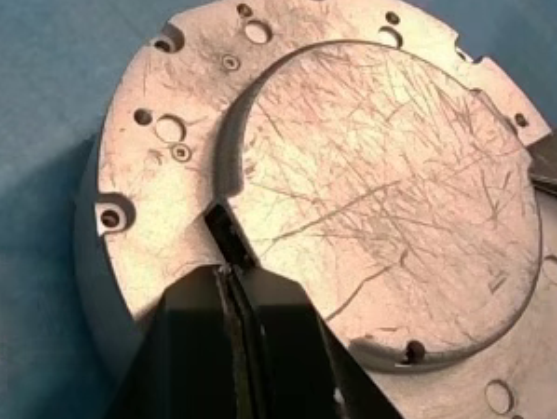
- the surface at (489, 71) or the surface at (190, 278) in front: The surface at (190, 278)
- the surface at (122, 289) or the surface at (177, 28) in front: The surface at (122, 289)
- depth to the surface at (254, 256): 0.104 meters
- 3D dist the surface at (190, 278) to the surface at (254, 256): 0.010 meters
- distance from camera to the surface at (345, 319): 0.108 meters
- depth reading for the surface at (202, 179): 0.110 meters
